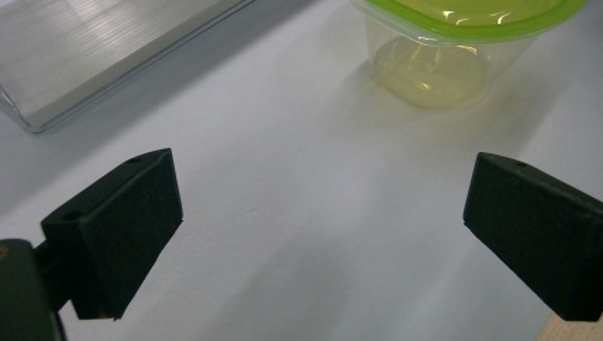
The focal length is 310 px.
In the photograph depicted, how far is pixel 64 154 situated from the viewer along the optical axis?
7.31 inches

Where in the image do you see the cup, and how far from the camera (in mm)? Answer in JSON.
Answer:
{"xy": [455, 57], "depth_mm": 202}

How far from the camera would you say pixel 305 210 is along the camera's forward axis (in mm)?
154

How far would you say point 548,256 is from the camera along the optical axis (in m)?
0.070

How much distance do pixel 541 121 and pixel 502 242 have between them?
0.128 meters

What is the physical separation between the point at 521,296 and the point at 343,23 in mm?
202

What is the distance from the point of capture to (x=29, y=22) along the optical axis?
242mm

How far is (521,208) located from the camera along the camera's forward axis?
76 mm

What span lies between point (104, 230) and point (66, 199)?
139mm

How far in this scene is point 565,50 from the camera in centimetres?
19.9

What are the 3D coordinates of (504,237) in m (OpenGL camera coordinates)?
(0.054, -0.018, -0.082)

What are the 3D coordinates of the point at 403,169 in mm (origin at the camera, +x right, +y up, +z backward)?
(53, 1, -161)

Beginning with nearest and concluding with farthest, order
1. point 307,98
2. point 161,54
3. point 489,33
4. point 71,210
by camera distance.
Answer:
point 71,210
point 489,33
point 307,98
point 161,54

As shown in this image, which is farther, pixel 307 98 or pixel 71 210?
pixel 307 98

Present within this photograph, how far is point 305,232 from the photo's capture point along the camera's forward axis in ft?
0.486

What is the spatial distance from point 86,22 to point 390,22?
0.232m

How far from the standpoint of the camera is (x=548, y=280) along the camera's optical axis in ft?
0.230

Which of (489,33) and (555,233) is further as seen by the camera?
(489,33)
